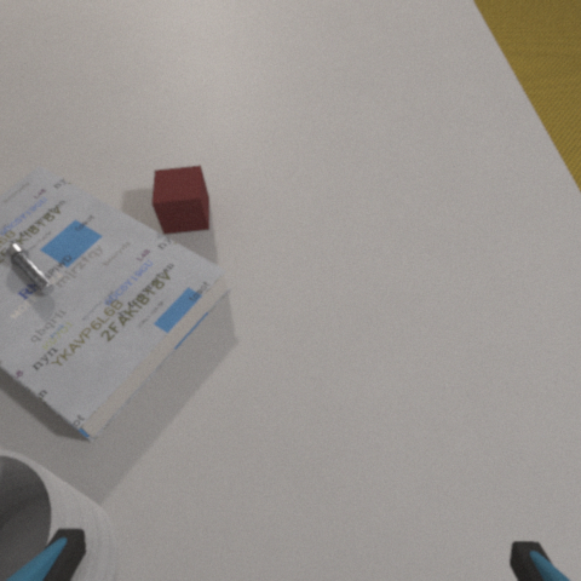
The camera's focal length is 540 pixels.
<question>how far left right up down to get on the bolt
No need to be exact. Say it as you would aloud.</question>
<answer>Left by nine inches, then up by one inch</answer>
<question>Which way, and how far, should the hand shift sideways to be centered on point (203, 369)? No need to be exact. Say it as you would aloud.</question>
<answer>Left by three inches</answer>
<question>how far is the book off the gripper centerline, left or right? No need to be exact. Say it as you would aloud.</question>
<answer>Left by six inches</answer>
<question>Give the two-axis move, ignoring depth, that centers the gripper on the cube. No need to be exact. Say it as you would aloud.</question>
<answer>Left by four inches, then up by three inches</answer>
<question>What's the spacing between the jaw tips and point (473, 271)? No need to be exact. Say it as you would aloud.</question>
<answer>Fourteen inches</answer>
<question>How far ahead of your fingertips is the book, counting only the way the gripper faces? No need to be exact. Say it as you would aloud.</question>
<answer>Eleven inches</answer>
